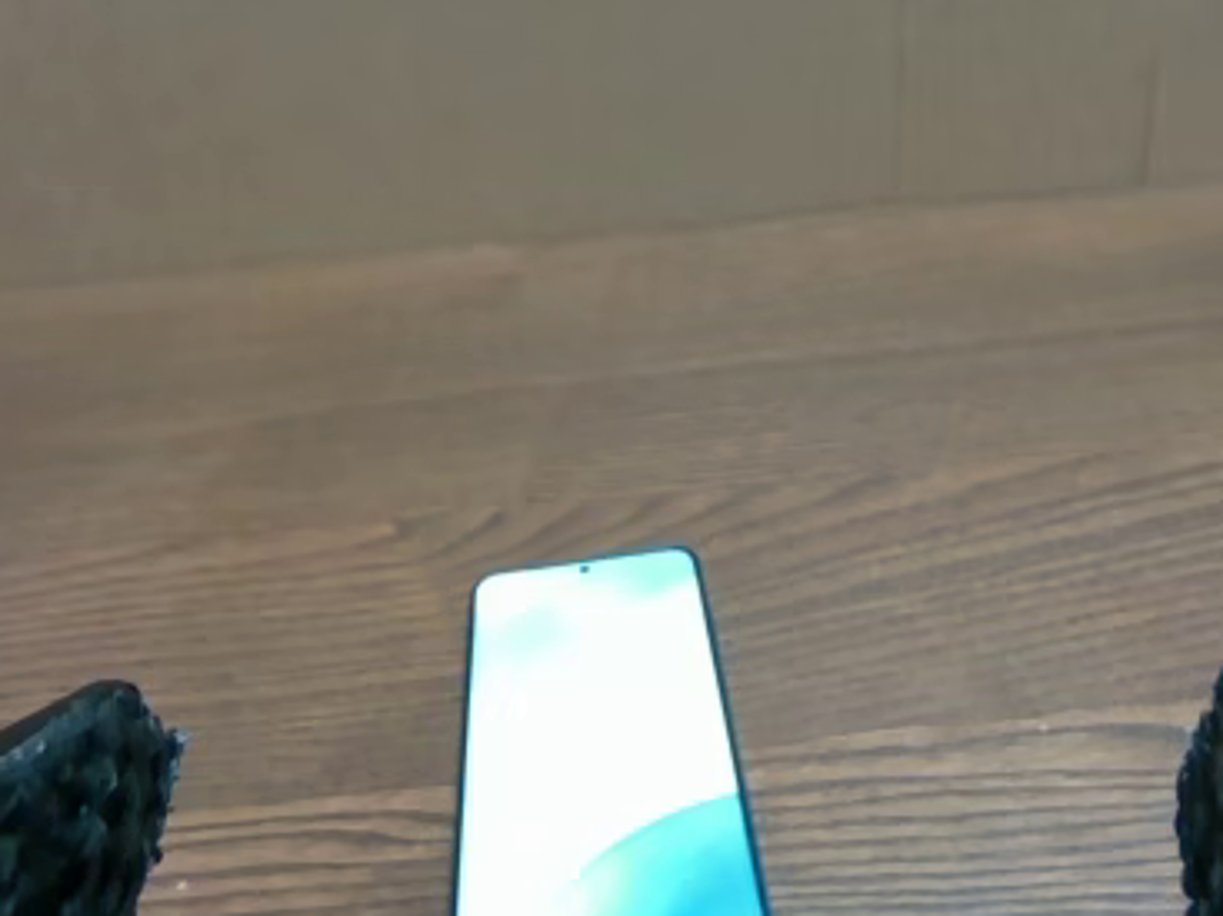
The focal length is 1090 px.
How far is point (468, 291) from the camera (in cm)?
57.4
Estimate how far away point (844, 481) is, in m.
0.408
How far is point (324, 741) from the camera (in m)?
0.316
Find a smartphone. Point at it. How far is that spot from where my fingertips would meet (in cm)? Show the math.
Where the fingertips would meet: pixel (678, 745), depth ≈ 9.5 cm
Smartphone: pixel (608, 864), depth ≈ 26.5 cm
Forward = object depth - fingertip depth = 26.5 - 9.5 = 17.0 cm
Right of the fingertips ≈ -1.9 cm
Down from the fingertips ≈ 9.0 cm
Straight-line distance = sqrt(forward^2 + right^2 + down^2) = sqrt(17.0^2 + (-1.9)^2 + 9.0^2) = 19.3 cm
